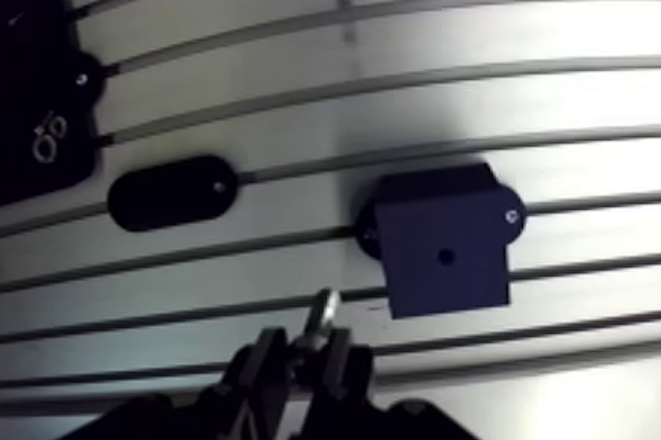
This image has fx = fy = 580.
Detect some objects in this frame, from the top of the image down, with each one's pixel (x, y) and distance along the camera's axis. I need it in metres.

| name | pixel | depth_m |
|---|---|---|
| silver metal ring | [56, 126] | 0.362 |
| silver metal ring | [44, 150] | 0.370 |

